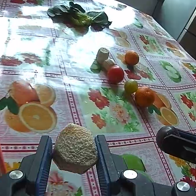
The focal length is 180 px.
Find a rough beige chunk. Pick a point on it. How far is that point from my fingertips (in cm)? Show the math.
Where the fingertips would meet: pixel (71, 140), depth ≈ 13.1 cm
Rough beige chunk: pixel (75, 152), depth ≈ 10.5 cm
Forward = object depth - fingertip depth = 10.5 - 13.1 = -2.6 cm
Right of the fingertips ≈ 0.2 cm
Down from the fingertips ≈ 0.0 cm
Total distance = √(forward² + right² + down²) = √((-2.6)² + 0.2² + 0.0²) = 2.6 cm
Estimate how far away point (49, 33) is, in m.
0.374
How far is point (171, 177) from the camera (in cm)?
21.4
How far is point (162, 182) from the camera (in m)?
0.203
